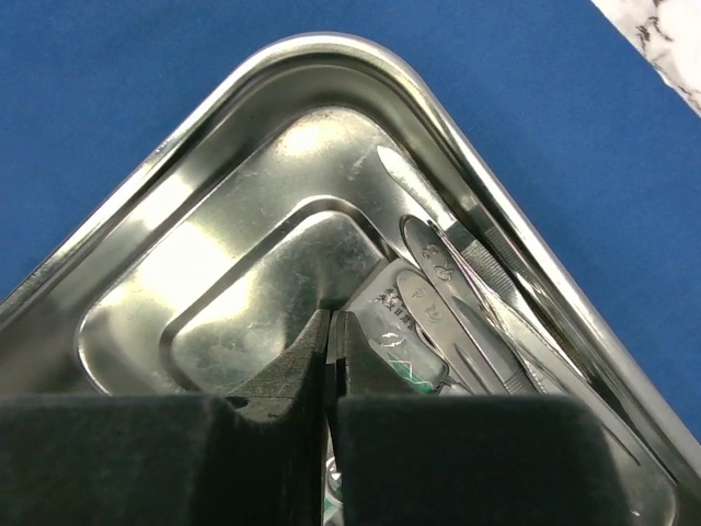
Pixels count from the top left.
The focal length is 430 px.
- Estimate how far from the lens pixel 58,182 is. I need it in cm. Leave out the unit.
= 14.5
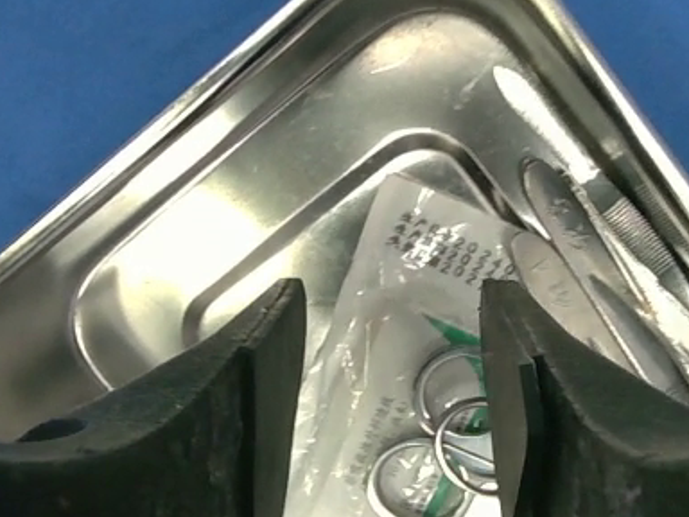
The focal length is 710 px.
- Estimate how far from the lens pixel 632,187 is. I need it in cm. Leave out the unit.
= 16.0
